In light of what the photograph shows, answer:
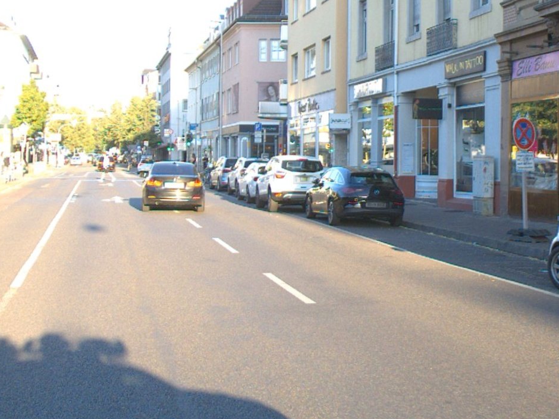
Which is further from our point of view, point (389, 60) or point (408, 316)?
point (389, 60)

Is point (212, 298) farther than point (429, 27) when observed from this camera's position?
No

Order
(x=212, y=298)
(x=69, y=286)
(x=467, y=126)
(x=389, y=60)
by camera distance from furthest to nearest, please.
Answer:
(x=389, y=60) → (x=467, y=126) → (x=69, y=286) → (x=212, y=298)

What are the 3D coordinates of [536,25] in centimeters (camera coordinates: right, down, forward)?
(600, -410, 2187)

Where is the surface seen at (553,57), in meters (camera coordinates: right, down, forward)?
(6.25, -3.29, 21.29)

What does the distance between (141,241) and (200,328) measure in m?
9.80

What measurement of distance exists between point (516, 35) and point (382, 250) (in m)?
8.48

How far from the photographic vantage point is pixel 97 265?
14388 millimetres

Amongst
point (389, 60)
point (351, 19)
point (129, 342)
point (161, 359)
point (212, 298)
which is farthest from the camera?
point (351, 19)

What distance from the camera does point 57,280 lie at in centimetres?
1283

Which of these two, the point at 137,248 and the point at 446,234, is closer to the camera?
the point at 137,248

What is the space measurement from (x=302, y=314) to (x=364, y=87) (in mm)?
28038

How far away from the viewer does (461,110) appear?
28266mm

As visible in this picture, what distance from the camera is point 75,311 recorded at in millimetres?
10232

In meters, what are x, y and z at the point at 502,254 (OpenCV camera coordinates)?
(4.05, 0.78, 17.22)

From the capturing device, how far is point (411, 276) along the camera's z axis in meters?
13.5

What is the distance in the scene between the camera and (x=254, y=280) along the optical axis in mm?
12763

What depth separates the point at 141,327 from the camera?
9.21m

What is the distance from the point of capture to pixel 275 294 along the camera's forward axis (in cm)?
1137

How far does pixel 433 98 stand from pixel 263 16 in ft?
133

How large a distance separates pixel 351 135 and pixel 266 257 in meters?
24.7

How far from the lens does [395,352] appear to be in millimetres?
7912

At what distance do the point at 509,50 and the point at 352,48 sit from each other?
16268mm
